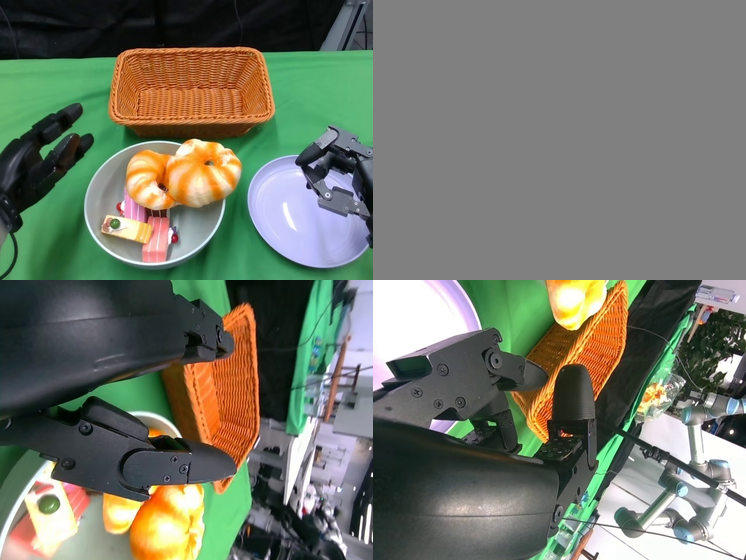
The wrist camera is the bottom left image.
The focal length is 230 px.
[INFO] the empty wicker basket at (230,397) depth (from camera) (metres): 0.486
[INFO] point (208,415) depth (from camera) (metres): 0.475
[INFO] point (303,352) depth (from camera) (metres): 0.825
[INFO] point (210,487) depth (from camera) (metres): 0.574
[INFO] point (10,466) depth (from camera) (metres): 0.213
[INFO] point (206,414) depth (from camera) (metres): 0.467
